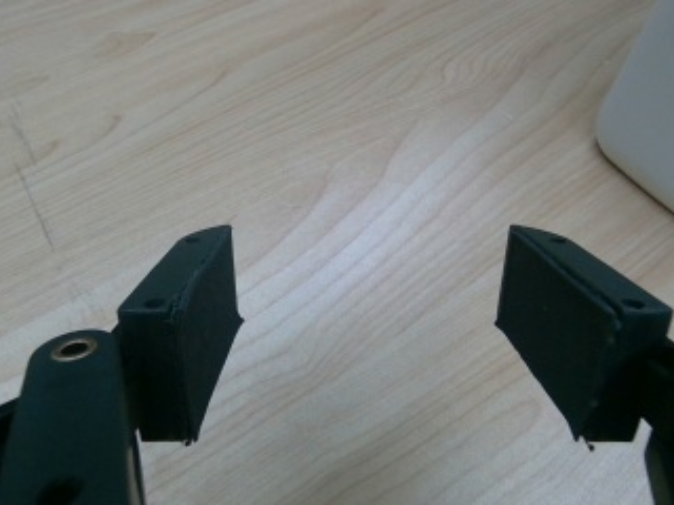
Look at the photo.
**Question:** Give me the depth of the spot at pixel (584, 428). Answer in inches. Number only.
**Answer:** 3.1

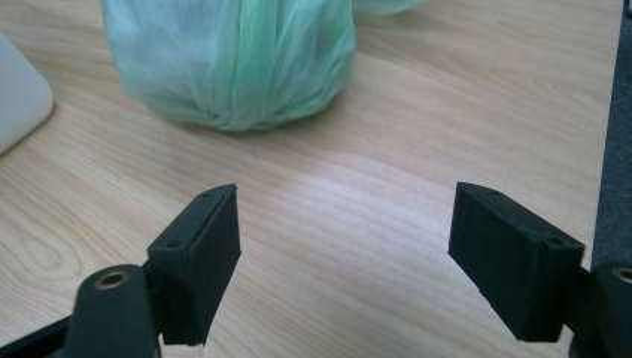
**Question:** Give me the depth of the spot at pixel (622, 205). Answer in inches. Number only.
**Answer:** 6.8

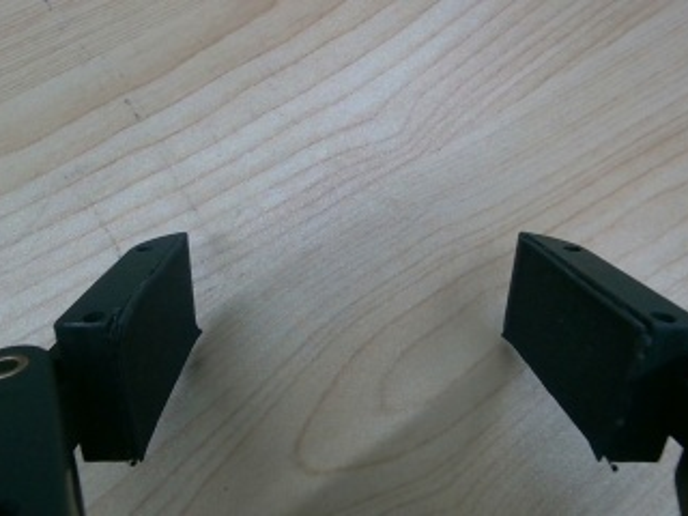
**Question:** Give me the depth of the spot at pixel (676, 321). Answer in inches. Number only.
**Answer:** 2.5

